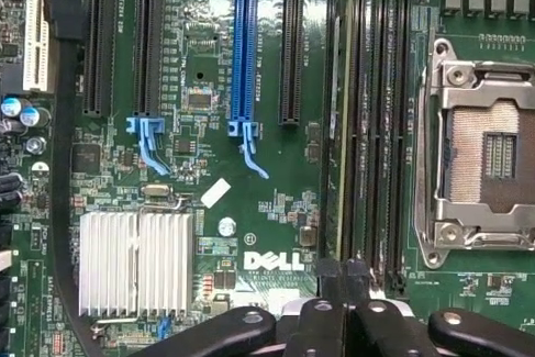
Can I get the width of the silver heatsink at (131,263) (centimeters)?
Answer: 4.5 cm
